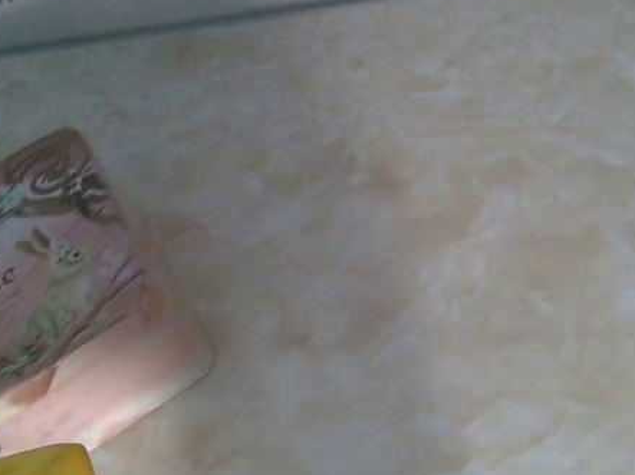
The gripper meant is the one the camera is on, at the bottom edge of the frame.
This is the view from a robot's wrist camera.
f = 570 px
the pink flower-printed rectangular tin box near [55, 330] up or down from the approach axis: Down.
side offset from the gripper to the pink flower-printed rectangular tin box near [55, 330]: Left by 6.2 inches.
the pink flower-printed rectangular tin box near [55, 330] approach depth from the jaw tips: 6.7 inches.
